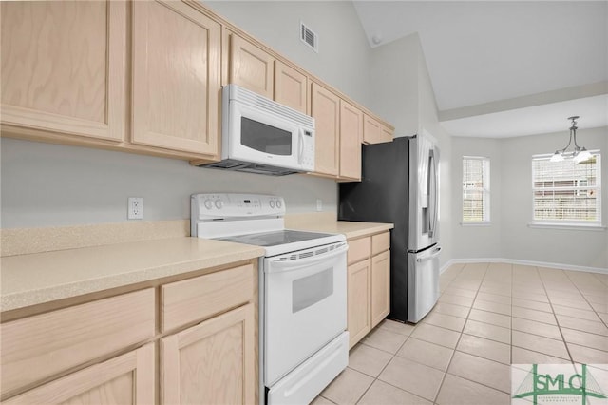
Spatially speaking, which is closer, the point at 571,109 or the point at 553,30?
the point at 553,30

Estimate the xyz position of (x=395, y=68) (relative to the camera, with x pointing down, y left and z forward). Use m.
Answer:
(-1.83, -1.26, 3.89)

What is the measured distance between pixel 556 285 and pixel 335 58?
4.31 meters

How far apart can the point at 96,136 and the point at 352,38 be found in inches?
135

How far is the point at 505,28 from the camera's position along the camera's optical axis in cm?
349

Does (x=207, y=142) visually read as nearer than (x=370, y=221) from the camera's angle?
Yes

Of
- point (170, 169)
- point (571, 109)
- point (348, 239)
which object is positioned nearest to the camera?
point (170, 169)

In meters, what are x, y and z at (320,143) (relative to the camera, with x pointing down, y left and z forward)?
(-0.50, -0.14, 2.41)

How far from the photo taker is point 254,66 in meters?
1.78

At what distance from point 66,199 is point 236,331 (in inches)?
37.7

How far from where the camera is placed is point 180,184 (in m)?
1.71

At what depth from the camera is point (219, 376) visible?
3.86ft

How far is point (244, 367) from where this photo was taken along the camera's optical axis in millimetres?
1286

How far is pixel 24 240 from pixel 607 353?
3748mm

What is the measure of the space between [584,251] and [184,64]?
6564 millimetres

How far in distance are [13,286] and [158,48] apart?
43.1 inches

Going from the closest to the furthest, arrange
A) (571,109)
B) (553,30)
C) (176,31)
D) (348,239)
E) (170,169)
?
(176,31), (170,169), (348,239), (553,30), (571,109)

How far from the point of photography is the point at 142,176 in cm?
154

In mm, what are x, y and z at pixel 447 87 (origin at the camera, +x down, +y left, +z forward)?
(-1728, -2172, 4289)

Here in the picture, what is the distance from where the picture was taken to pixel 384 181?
2.88m

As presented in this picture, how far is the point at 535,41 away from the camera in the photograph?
3500 mm

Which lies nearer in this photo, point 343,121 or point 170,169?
point 170,169

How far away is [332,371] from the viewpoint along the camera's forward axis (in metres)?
1.79
